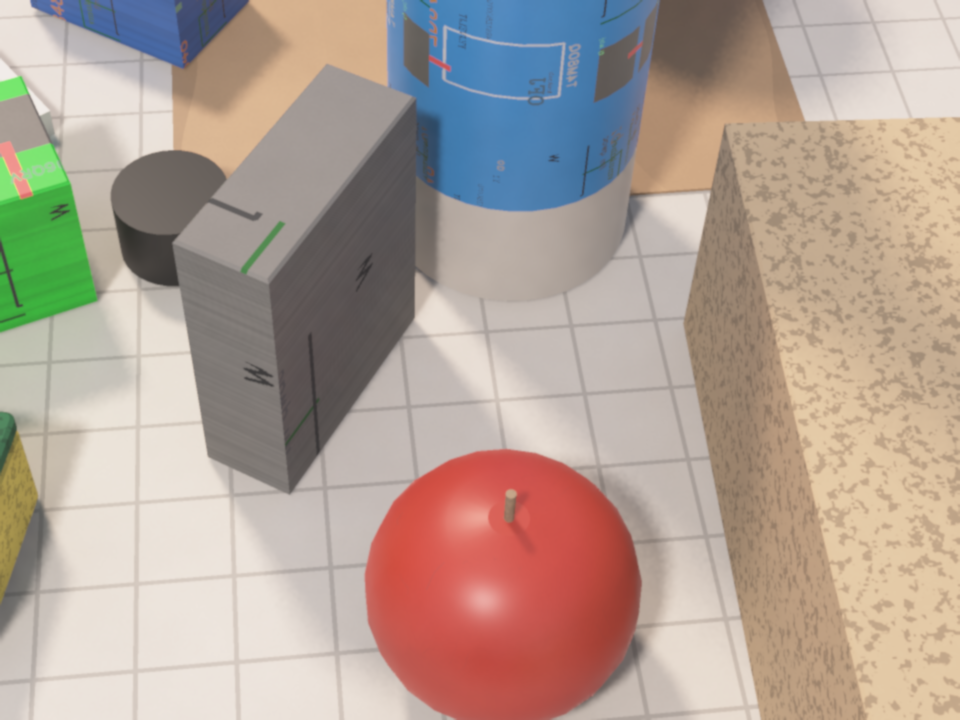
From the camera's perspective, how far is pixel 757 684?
0.429 m

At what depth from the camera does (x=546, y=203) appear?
477 millimetres

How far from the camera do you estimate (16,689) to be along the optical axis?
1.395ft

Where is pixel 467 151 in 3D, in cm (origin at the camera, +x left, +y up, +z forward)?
(0.3, 5.8, 46.3)

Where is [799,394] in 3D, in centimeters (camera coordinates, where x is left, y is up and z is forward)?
(-7.4, -0.8, 38.5)

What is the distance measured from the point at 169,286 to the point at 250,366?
0.097 metres

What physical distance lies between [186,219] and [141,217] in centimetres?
1.3

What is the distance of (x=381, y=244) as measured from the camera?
453 millimetres

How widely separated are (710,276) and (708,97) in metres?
0.124

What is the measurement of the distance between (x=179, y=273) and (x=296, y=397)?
5.1cm

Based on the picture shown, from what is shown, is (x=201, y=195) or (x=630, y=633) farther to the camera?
(x=201, y=195)

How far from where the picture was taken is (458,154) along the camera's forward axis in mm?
466

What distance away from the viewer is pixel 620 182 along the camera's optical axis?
49.4 cm

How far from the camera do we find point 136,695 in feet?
1.396

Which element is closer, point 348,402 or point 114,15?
point 348,402

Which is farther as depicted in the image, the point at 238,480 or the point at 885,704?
the point at 238,480

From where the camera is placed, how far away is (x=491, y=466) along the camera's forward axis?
0.401 m

